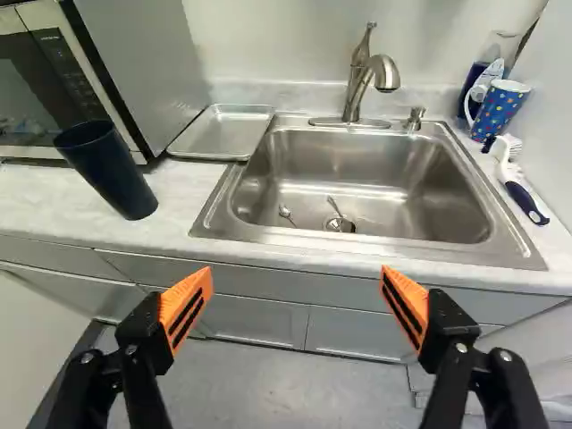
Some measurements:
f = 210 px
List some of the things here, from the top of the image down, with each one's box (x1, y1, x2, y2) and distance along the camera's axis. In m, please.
1. metal faucet: [308, 22, 400, 129], 0.551 m
2. clear plastic bottle: [457, 30, 522, 122], 0.535 m
3. blue polka dot mug: [467, 80, 532, 144], 0.507 m
4. metal tray: [167, 105, 274, 162], 0.654 m
5. stainless steel sink: [190, 115, 546, 270], 0.746 m
6. dark blue cup: [54, 120, 158, 220], 0.313 m
7. dish brush: [492, 133, 550, 226], 0.517 m
8. metal spoon: [278, 204, 298, 228], 0.714 m

